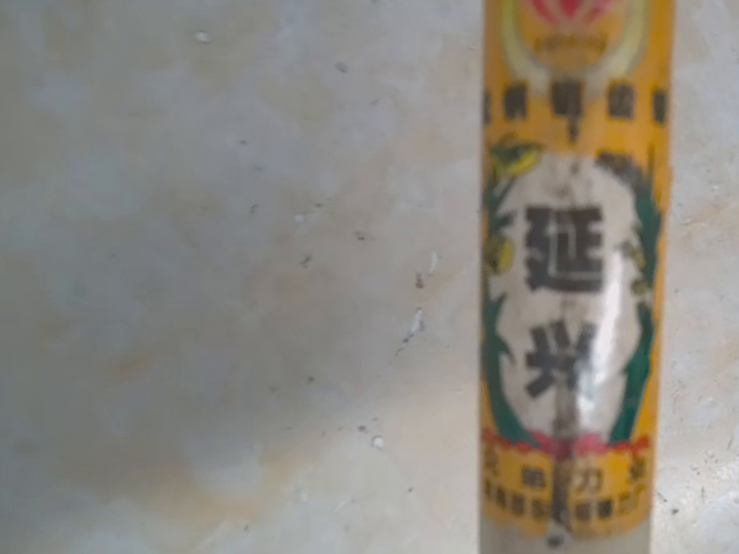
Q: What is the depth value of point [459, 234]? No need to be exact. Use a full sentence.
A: The estimated depth of point [459, 234] from the camera is 0.20 m.
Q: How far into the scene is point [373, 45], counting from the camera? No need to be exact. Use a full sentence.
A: The distance from the camera to point [373, 45] is 0.21 m.
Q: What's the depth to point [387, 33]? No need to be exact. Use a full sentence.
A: The distance from the camera to point [387, 33] is 0.21 m.
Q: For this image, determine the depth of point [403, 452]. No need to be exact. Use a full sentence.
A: From the lens, point [403, 452] is about 0.20 m away.
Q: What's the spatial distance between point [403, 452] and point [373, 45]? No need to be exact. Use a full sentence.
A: Measured point to point, point [403, 452] and point [373, 45] are 0.13 m apart.
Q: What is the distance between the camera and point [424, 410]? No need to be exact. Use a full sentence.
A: Looking through the camera, point [424, 410] is about 0.20 m away.
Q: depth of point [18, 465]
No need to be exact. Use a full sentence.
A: The distance between the lens and point [18, 465] is 0.21 m.
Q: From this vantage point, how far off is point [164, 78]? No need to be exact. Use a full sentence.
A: Judging by eye, point [164, 78] is 0.22 m from the camera.
